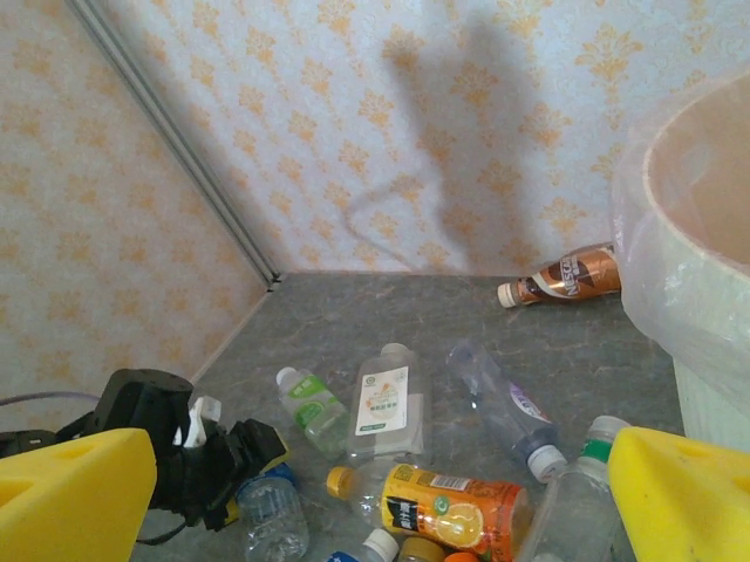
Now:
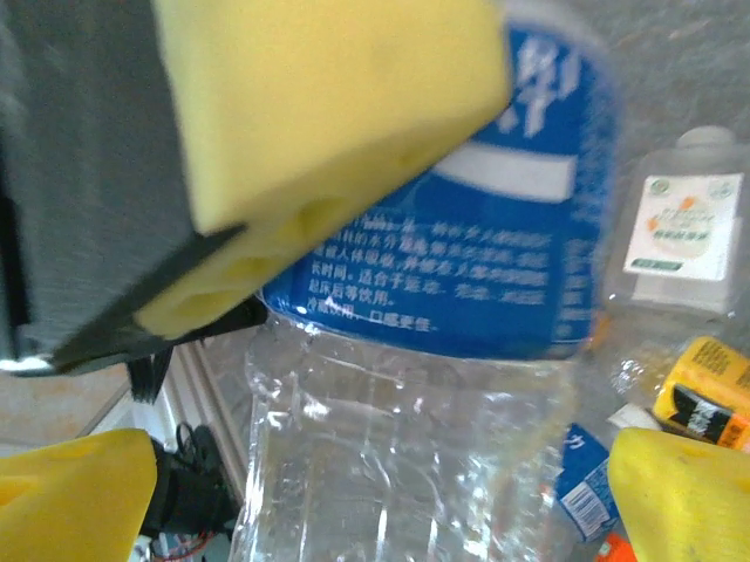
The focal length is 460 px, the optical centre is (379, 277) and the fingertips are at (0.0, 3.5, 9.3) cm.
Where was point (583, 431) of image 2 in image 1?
[341, 552]
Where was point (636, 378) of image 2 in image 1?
[372, 504]
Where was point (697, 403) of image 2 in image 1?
[400, 505]
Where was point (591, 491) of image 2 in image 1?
out of view
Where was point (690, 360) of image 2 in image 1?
[392, 478]
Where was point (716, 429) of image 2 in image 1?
[413, 518]
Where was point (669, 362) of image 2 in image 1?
[383, 484]
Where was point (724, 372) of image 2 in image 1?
[410, 479]
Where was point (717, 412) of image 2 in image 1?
[410, 507]
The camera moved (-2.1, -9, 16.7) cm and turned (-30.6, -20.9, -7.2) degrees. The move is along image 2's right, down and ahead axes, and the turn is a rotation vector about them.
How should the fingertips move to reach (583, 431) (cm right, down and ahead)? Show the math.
Match in image 1: (341, 552)
Lens distortion: small
With the camera's turn undone = (341, 552) rotated by (30.6, 20.9, 7.2) degrees = (493, 285)
Shift in y = 285 - 431 = -146 px
Pixels from centre = 285 - 277 = 8 px
Depth = (focal length · move down - pixels from centre · move ahead) / shift = (460 · (-9) - 8 · 16.7) / (-146) = (-4140 - 133.6) / (-146) = -4273.6 / (-146) = 29.3 cm
Right of the camera = (x - centre x) · depth / focal length = (583 - 379) · 29.3 / 460 = 13.0 cm
Down from the camera = (y - centre y) · depth / focal length = (431 - 277) · 29.3 / 460 = 9.8 cm
Offset = (right, down, depth) - fingertips = (13.0, 9.8, 29.3) - (0.0, 3.5, 9.3) = (13.0, 6.3, 20.0) cm
Would closing now pinch that exact spot? no
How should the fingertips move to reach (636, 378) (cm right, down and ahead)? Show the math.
Match in image 1: (372, 504)
Lens distortion: small
With the camera's turn undone = (372, 504) rotated by (30.6, 20.9, 7.2) degrees = (529, 253)
Shift in y = 253 - 378 = -125 px
Pixels from centre = 253 - 277 = -24 px
Depth = (focal length · move down - pixels from centre · move ahead) / shift = (460 · (-9) - (-24) · 16.7) / (-125) = (-4140 - (-400.8)) / (-125) = -3739.2 / (-125) = 29.9 cm
Right of the camera ≈ 16.9 cm
Down from the camera ≈ 6.7 cm
Offset = (right, down, depth) - fingertips = (16.9, 6.7, 29.9) - (0.0, 3.5, 9.3) = (16.9, 3.2, 20.6) cm
Would closing now pinch that exact spot? no
